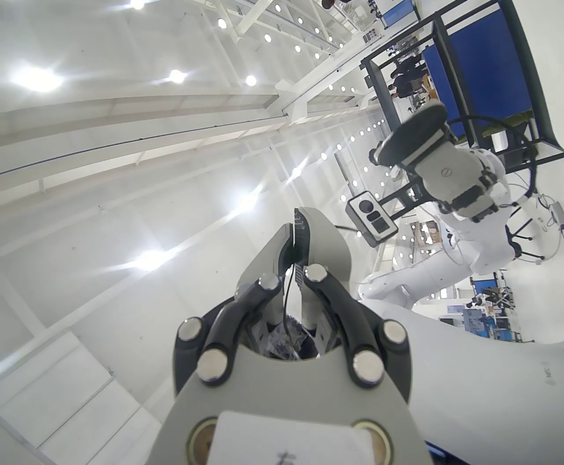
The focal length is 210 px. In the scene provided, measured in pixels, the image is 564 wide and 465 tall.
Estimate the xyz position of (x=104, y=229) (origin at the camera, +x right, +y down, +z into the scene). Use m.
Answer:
(-3.041, 0.127, 3.238)

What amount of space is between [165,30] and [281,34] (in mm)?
3067

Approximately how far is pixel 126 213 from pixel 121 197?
0.294m

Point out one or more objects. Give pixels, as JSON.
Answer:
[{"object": "strap", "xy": [285, 305]}]

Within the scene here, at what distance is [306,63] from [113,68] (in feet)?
15.460

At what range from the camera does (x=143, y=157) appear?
360.5cm

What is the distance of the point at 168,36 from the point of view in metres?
3.473

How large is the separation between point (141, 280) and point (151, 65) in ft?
11.985

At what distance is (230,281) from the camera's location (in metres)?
4.209

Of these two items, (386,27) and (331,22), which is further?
(331,22)

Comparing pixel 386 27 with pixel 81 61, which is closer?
pixel 81 61

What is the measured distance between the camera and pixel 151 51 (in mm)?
3291

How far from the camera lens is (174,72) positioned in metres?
3.525

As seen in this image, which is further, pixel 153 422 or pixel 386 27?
pixel 386 27

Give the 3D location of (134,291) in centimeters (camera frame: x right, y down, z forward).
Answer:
(-267.2, 119.5, 342.3)

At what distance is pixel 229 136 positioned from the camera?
445.1cm

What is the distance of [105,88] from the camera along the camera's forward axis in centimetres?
287.6

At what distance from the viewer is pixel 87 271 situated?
303.1 cm
